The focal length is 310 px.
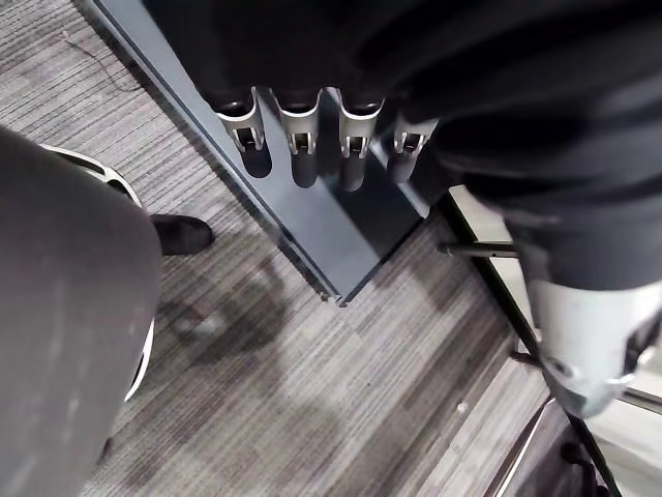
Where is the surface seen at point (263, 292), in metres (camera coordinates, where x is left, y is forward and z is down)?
(0.155, 0.631, 0.070)

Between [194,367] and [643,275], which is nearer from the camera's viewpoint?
[643,275]

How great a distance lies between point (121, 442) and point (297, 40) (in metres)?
0.686

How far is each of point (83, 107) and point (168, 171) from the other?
0.152m

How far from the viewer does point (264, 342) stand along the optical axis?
24.85 inches

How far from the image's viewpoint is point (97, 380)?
140 mm

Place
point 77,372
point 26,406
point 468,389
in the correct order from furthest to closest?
1. point 468,389
2. point 77,372
3. point 26,406

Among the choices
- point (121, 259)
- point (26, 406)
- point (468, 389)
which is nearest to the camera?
point (26, 406)

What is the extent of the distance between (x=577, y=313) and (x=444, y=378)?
81.9 cm

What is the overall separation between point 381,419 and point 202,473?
0.384m

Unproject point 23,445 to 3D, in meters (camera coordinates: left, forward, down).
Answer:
(0.109, 0.106, 0.065)

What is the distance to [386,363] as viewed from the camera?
747mm

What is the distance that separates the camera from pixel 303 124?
5.04 inches

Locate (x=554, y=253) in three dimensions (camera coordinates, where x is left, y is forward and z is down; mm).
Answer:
(-50, 74, -1)

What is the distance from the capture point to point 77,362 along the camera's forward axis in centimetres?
12.6

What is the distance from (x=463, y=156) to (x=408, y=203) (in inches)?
20.91

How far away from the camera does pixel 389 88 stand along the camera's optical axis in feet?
0.227

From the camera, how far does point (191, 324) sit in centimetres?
57.9

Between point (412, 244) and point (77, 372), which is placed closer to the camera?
point (77, 372)

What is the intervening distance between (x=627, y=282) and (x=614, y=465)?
1473 mm

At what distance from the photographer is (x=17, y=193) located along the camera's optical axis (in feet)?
0.354

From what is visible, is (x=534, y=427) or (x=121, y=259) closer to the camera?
(x=121, y=259)

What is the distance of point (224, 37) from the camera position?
0.067 m
